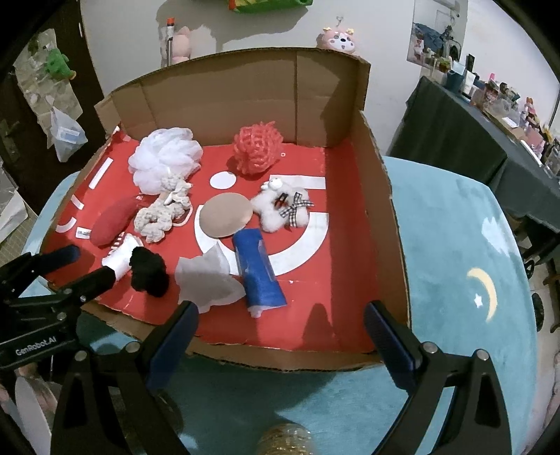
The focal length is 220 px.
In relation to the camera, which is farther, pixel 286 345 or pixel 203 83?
pixel 203 83

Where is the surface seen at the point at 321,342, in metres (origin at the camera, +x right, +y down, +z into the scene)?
(0.031, 0.075, 0.147)

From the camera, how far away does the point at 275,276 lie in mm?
170

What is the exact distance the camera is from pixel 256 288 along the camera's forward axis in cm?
15.6

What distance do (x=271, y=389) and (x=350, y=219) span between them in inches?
6.28

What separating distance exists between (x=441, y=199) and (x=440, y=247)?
0.086 metres

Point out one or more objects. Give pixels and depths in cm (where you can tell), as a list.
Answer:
- cardboard box (382, 224): 13.7 cm
- moon-print table (483, 294)

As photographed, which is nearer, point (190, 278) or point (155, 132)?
point (190, 278)

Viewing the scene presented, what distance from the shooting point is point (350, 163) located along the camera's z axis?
0.220 m

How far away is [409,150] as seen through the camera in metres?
0.874

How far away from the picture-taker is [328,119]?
23.3 cm

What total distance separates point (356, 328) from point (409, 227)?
0.431 feet

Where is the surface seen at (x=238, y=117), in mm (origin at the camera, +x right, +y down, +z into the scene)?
(-55, -164, 244)

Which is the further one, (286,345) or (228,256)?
(228,256)

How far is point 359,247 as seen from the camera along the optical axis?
16.9cm

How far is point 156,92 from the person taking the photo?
0.203 m

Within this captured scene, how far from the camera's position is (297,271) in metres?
0.181

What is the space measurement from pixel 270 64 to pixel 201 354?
27.8cm
